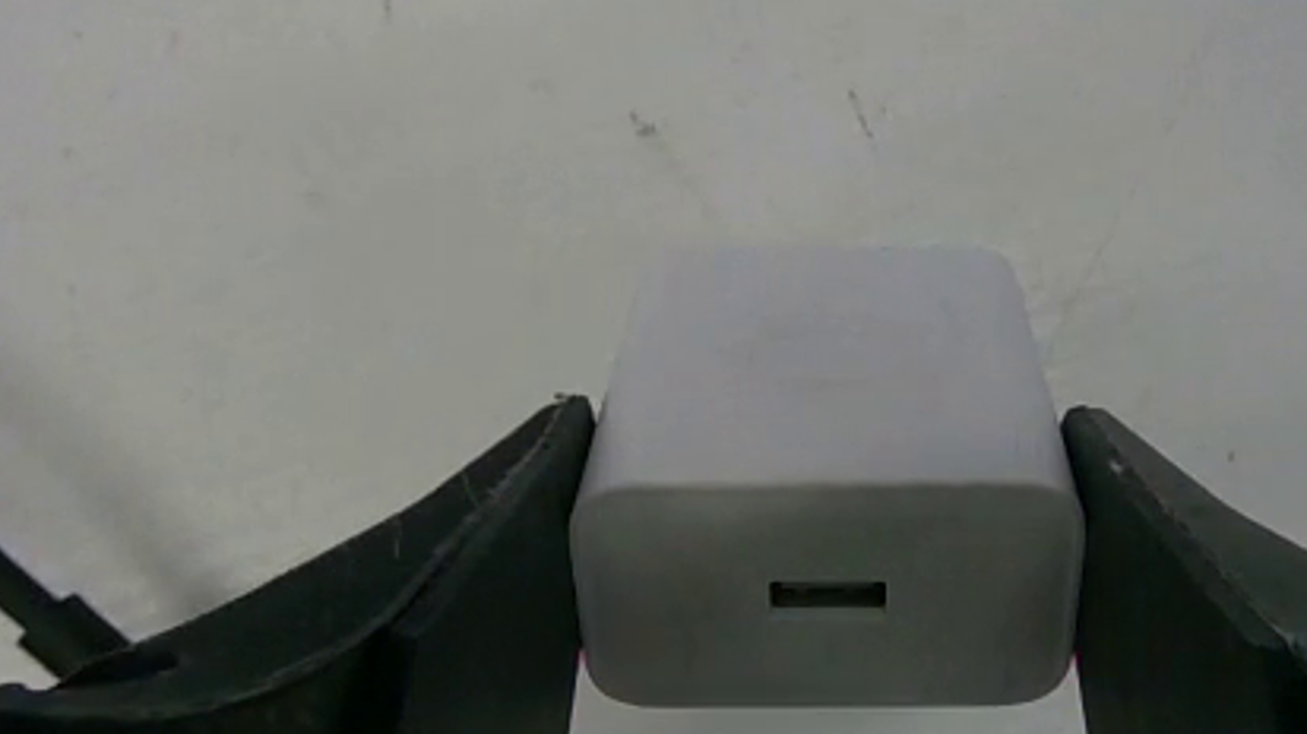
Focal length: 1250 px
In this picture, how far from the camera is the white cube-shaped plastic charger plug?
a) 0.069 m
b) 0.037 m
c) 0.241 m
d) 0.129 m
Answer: d
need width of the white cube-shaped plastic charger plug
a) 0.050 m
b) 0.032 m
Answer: a
